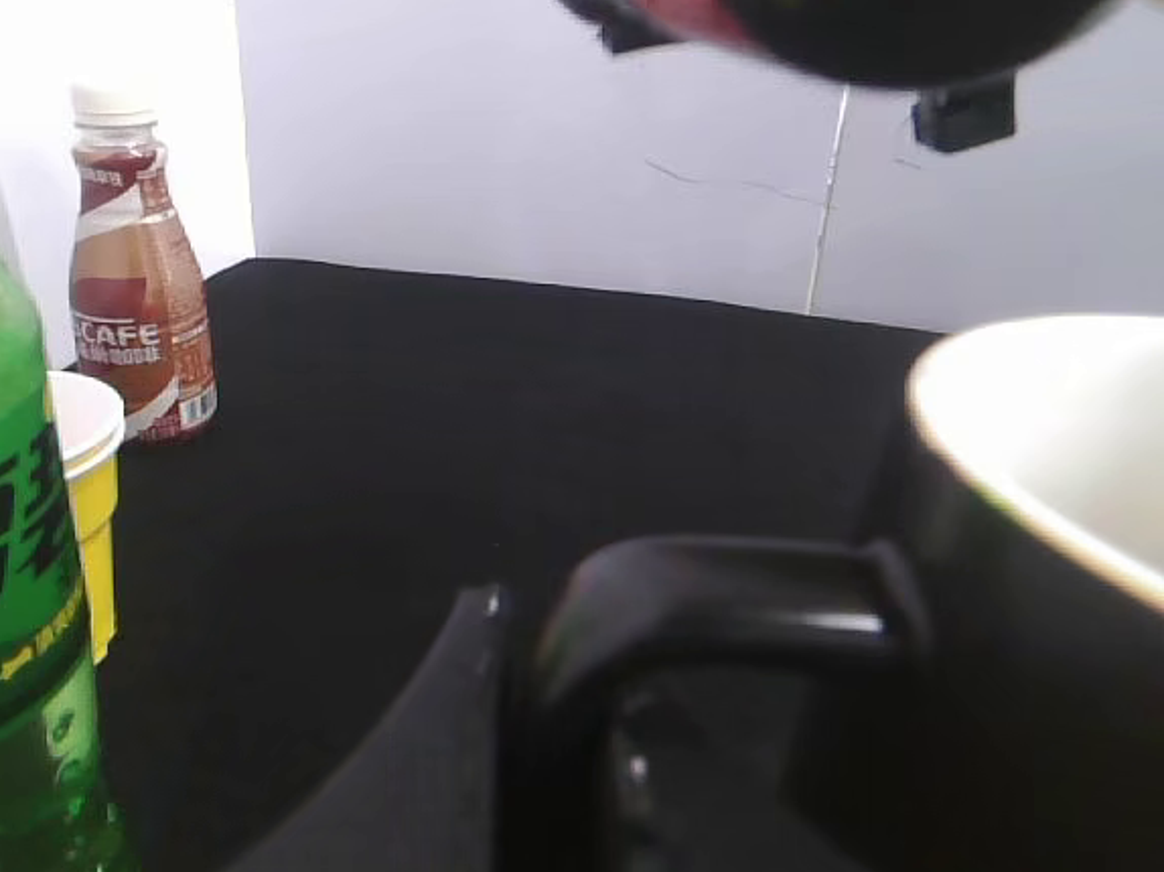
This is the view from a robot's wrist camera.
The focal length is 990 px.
### Which is nearest the camera out of the cup at (90, 408) and the small brown-labelled bottle at (138, 307)? Tell me briefly.
The cup is in front.

### Longest side of the small brown-labelled bottle at (138, 307) — how long? Tell me briefly.
Maybe 15.3 centimeters.

